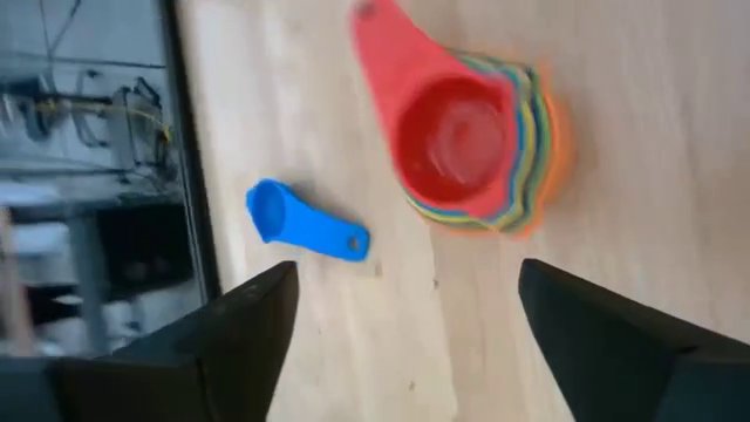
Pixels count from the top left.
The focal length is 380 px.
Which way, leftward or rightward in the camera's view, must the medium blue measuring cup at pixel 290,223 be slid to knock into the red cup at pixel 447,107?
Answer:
rightward
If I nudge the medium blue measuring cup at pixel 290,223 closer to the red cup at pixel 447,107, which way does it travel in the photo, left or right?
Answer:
right
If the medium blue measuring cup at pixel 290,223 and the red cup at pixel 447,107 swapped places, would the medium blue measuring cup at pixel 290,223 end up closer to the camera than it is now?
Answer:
yes
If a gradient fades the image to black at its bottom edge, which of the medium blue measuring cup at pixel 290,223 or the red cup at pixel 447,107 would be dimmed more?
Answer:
the medium blue measuring cup
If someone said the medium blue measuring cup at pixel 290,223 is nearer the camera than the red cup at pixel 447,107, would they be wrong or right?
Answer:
wrong
